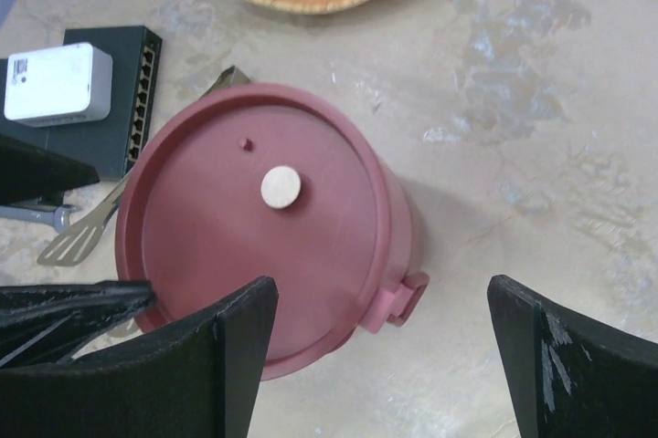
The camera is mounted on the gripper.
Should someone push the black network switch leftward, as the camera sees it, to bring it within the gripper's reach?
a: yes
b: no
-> b: no
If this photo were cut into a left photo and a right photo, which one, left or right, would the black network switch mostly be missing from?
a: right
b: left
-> a: right
